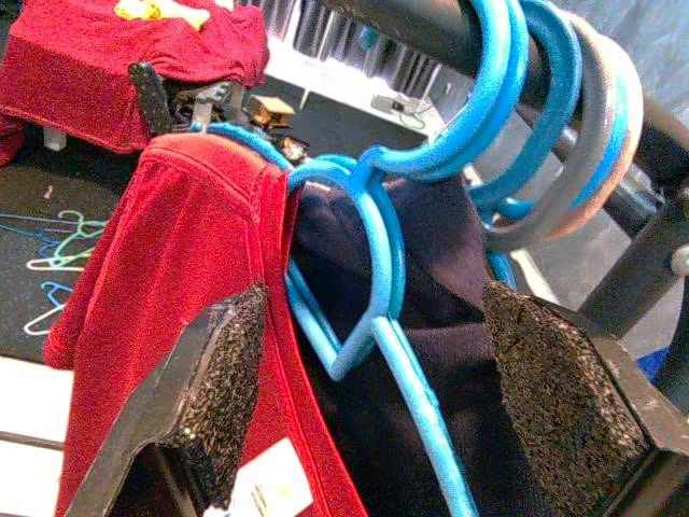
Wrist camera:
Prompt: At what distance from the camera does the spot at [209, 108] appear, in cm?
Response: 132.0

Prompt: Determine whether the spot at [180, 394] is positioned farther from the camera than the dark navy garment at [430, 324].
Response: No.

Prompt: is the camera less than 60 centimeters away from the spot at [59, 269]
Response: No.

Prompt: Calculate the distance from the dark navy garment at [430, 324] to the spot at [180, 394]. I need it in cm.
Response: 6.9

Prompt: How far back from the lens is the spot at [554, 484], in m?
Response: 0.081

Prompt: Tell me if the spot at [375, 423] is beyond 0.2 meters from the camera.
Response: No.

